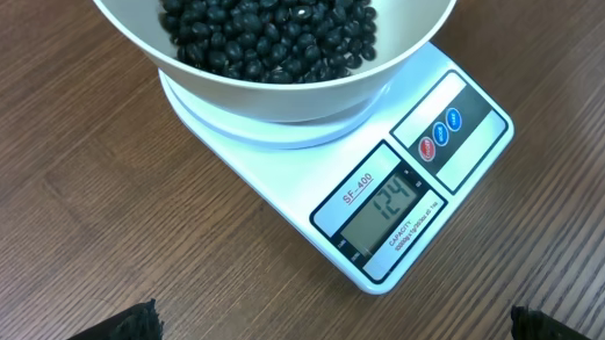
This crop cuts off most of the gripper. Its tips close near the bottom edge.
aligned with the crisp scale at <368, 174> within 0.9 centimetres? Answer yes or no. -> No.
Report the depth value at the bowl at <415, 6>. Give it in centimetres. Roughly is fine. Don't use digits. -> Twenty centimetres.
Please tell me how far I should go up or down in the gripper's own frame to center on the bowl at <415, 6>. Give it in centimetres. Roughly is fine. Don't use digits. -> Up by seven centimetres.
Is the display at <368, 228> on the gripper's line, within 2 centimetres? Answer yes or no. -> No.
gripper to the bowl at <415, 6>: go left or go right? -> Right.
